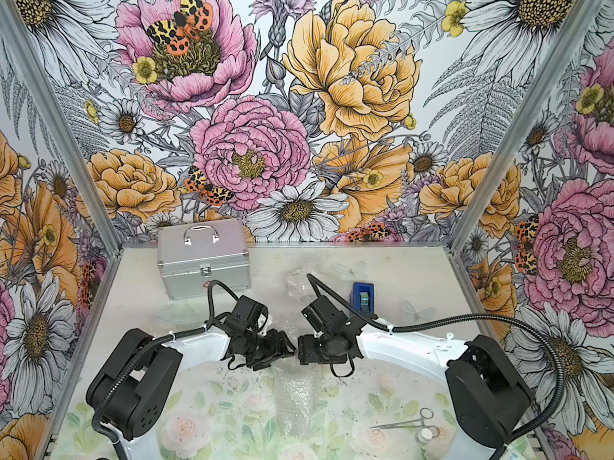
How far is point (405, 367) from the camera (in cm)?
58.1
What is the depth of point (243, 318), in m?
0.768
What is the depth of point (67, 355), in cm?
99.5
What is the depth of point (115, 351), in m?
0.518
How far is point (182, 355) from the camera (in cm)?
51.9
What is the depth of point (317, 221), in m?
1.209
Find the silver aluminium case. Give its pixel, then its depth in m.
(190, 256), 0.998 m
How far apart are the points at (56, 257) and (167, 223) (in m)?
0.368
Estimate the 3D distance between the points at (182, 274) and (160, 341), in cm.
48.3
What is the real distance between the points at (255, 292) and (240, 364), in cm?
32.9
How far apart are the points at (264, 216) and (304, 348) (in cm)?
52.5
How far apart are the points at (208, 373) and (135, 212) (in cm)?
59.0
